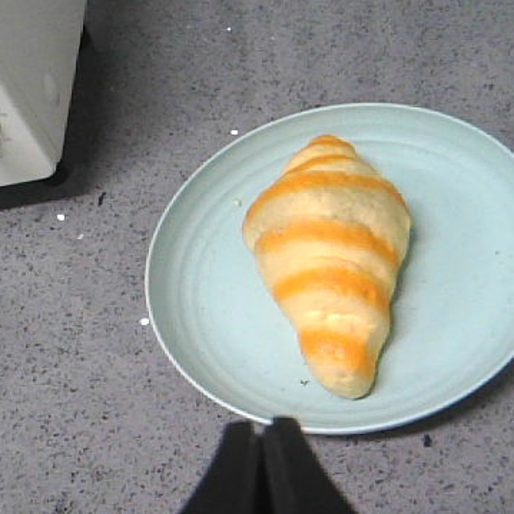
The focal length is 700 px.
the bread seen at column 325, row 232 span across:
7.4 cm
